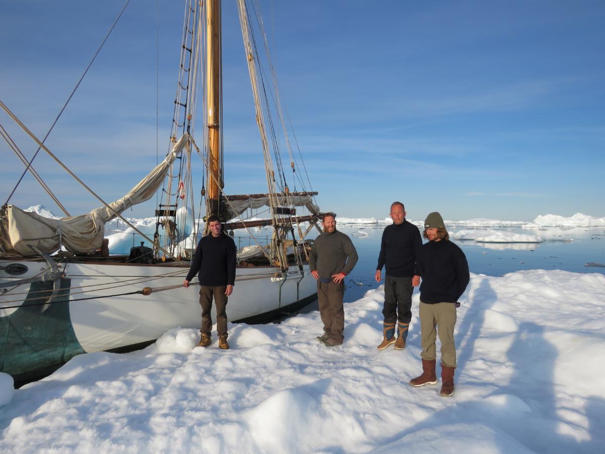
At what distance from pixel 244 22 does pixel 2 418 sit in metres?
11.5

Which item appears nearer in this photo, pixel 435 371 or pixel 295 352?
pixel 435 371

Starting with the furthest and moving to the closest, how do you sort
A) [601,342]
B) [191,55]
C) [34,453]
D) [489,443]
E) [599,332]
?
[191,55] → [599,332] → [601,342] → [34,453] → [489,443]

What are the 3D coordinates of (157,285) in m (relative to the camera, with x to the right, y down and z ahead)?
(-2.82, 1.14, 6.56)

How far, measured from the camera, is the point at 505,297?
25.4 ft

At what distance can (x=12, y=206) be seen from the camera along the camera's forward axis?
5012mm

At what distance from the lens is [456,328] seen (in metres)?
5.99

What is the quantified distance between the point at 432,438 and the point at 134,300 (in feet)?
18.2

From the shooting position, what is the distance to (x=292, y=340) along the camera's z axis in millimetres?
5473

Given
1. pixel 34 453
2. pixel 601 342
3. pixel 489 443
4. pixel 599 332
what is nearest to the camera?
pixel 489 443

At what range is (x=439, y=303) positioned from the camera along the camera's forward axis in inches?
140

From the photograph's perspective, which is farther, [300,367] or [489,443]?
[300,367]

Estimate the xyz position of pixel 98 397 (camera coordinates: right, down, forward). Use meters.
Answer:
(-2.09, 1.75, 3.46)

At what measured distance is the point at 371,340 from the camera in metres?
5.29

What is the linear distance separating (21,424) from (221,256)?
284cm

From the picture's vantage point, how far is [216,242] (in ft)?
17.1

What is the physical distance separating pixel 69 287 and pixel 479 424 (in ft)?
19.2

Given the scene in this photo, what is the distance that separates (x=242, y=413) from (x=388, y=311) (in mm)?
2495

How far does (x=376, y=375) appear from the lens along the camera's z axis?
12.6 feet

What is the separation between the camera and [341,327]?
504 cm

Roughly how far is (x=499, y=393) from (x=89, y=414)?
395cm

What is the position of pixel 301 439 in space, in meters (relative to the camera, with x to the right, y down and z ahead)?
(-0.01, 1.73, 2.75)
